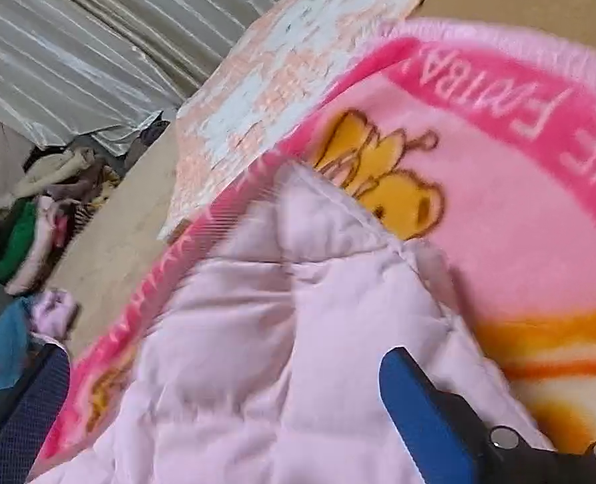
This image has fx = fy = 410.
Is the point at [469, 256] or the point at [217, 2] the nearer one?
The point at [469, 256].
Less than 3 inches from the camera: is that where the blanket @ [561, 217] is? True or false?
False.
